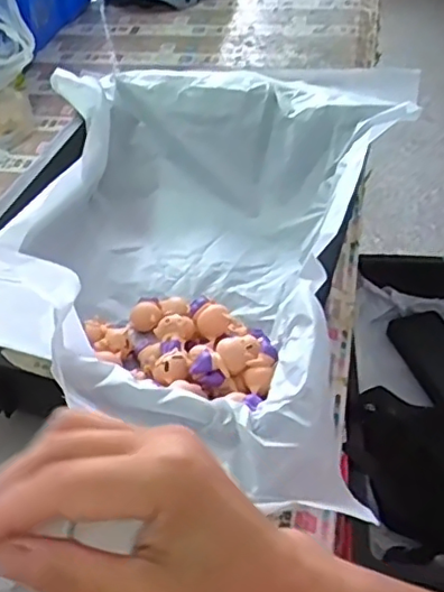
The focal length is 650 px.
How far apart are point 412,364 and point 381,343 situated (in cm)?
4.6

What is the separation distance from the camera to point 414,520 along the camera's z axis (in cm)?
66.6

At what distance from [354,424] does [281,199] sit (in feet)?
0.809

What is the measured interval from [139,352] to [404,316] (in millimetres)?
470

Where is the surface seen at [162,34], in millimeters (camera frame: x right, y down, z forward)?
(-97, -413, 1055)

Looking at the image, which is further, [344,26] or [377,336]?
[344,26]

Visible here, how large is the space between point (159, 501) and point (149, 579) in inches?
1.12

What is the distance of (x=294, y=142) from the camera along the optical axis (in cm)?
69.0

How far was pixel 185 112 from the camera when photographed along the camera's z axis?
736 mm

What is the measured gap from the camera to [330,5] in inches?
43.25

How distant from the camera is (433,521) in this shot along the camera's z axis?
0.666 meters

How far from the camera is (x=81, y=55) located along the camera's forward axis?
101.8cm

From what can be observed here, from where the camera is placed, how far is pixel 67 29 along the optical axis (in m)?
1.080

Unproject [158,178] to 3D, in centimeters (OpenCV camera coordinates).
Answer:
(-7.2, -13.1, 73.6)

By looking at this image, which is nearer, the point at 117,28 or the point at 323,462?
the point at 323,462

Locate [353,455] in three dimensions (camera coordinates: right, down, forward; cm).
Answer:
(13.3, 16.3, 66.5)

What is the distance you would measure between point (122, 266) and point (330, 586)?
1.423 ft

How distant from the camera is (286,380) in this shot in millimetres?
440

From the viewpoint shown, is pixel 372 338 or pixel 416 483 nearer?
pixel 416 483

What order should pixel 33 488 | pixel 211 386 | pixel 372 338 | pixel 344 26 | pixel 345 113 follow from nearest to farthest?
pixel 33 488, pixel 211 386, pixel 345 113, pixel 372 338, pixel 344 26

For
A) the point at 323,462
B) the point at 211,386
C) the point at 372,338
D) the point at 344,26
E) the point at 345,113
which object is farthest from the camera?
the point at 344,26

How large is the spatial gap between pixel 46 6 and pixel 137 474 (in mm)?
975

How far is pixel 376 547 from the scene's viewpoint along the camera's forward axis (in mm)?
675
